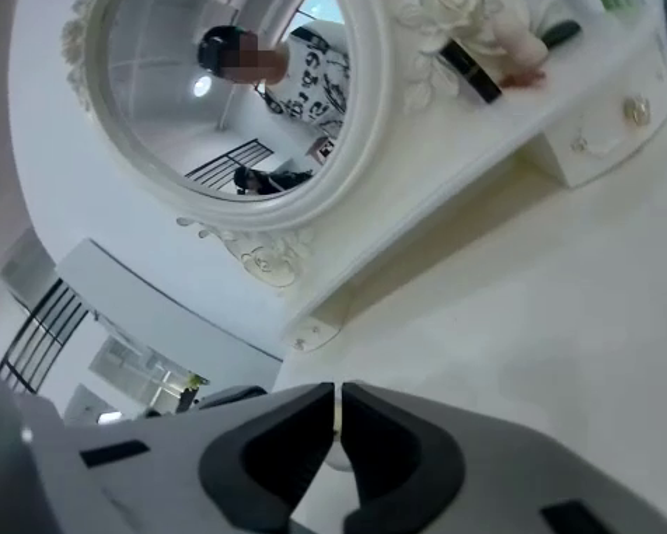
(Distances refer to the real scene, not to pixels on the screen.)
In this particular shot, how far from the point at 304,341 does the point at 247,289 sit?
0.297 meters

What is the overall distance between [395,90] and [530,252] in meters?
0.222

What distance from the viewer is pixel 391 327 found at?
27.5cm

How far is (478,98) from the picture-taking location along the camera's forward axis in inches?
7.03

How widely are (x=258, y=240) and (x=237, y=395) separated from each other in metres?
0.321

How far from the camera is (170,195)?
38.2 centimetres

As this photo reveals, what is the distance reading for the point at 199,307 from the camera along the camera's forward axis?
84.3 cm

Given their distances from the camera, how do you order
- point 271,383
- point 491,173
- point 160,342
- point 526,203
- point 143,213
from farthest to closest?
1. point 271,383
2. point 160,342
3. point 143,213
4. point 491,173
5. point 526,203

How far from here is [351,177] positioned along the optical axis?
11.22 inches

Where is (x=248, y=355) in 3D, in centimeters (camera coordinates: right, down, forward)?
(-43.6, 45.0, 99.4)

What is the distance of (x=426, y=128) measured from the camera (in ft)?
0.746

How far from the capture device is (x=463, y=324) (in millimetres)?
182

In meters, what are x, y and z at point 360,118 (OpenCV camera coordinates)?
(0.032, -0.180, 0.226)

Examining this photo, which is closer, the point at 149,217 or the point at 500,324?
the point at 500,324

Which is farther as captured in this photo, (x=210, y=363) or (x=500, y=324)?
(x=210, y=363)

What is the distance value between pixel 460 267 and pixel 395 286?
4.46 inches

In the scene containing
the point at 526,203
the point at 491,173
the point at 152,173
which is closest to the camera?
the point at 526,203

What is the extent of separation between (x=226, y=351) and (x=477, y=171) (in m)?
1.144

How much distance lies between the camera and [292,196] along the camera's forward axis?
33.6 cm

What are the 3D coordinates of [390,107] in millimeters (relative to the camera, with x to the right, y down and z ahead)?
(65, -188, 212)

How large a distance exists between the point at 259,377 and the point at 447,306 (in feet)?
3.421

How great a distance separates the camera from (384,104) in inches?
8.23
